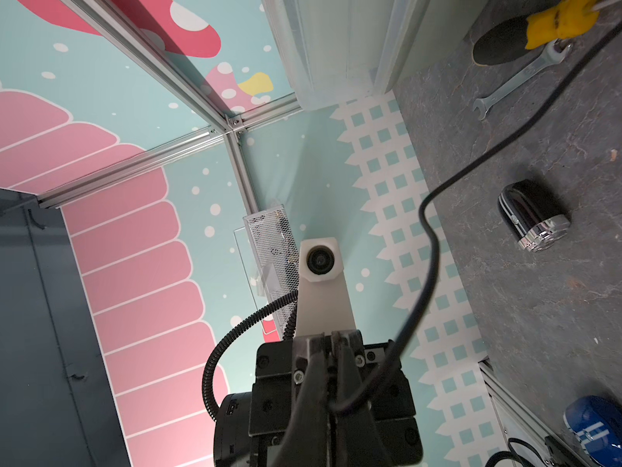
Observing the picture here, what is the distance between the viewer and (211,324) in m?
0.719

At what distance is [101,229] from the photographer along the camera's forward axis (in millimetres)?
763

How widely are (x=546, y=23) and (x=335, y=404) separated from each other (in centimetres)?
27.3

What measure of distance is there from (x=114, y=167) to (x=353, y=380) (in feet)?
2.831

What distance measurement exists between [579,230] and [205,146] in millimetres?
753

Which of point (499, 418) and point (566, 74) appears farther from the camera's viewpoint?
point (499, 418)

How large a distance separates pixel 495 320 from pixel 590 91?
0.395 metres

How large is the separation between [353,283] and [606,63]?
0.561 meters

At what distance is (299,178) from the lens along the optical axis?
69.4cm

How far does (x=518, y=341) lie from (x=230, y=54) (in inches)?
27.28

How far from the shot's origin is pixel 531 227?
0.253 metres

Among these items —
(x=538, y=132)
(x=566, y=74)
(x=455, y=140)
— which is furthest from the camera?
(x=455, y=140)

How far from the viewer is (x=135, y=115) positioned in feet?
1.891

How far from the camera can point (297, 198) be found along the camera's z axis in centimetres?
69.4

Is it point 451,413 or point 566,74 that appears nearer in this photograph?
point 566,74

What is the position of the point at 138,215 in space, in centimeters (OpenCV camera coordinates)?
(-46.9, -4.9, 74.9)

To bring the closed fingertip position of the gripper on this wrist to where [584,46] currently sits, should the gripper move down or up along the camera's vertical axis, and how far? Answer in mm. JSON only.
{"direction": "up", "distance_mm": 180}

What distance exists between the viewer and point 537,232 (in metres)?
0.249

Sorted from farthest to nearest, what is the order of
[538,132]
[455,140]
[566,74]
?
[455,140] > [538,132] > [566,74]

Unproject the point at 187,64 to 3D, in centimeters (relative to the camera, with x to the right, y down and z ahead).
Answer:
(-22.4, -29.0, 48.7)

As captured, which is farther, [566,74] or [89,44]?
[89,44]

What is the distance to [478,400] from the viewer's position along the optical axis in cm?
62.4

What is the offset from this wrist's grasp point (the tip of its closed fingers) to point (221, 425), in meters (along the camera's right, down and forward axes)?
(-0.080, 0.099, 0.129)

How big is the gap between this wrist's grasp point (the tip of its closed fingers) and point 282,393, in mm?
98

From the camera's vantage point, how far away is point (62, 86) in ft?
1.512

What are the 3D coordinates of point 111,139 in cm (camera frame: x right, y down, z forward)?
(-45.4, -20.3, 62.6)

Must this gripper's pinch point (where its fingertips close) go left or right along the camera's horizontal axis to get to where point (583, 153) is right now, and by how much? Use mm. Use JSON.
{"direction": "right", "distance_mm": 228}
